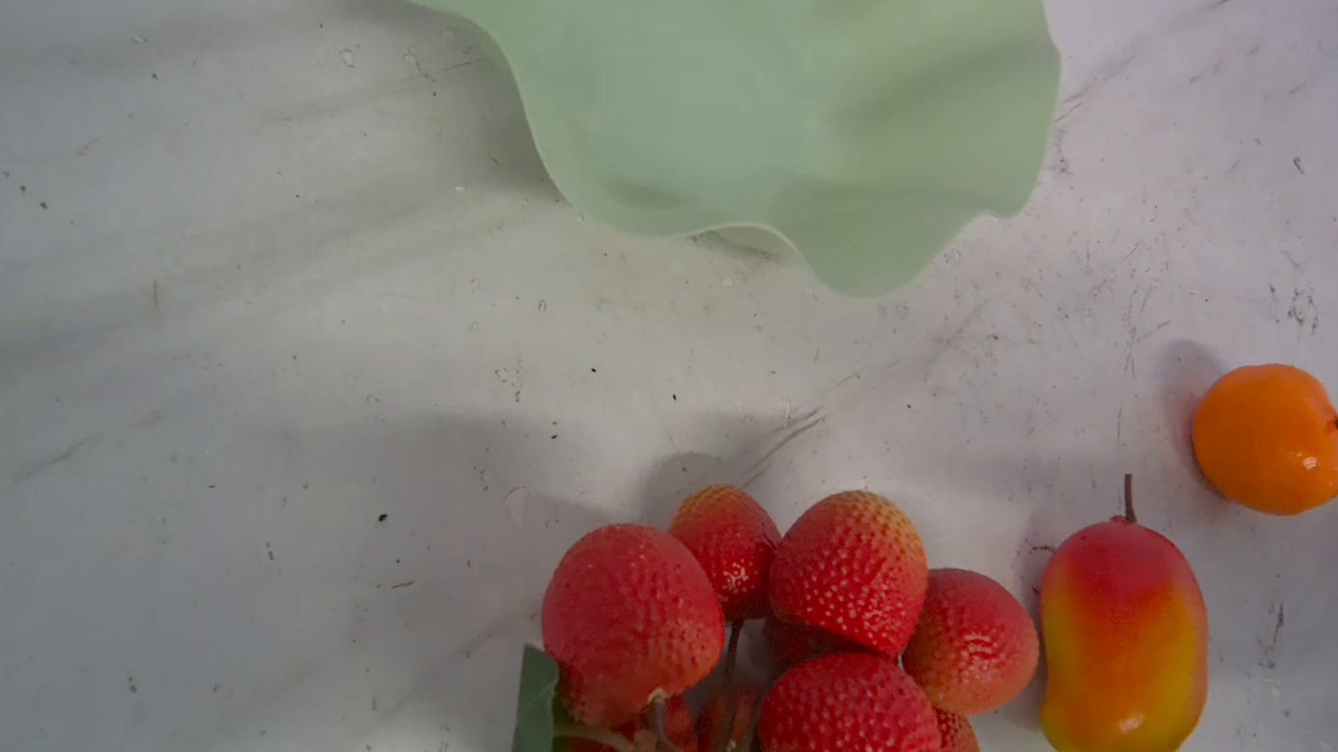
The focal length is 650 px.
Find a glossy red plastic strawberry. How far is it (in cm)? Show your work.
Pixel: (630, 599)
Edges: (583, 538), (667, 696)
Apparent size = √((667 − 583)² + (696 − 538)²) = 179 px
Real size ≈ 3.4 cm
Distance = focal length × real size ÷ apparent size = 650 × 3.4 ÷ 179 = 12.3 cm
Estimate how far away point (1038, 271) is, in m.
0.295
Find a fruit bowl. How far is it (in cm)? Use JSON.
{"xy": [783, 61], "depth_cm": 26.2}
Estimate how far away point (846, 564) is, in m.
0.157
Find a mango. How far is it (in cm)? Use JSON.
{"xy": [1121, 591], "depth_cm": 22.0}
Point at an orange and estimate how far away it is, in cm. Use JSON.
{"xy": [1274, 444], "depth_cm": 27.3}
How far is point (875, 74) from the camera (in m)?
0.257
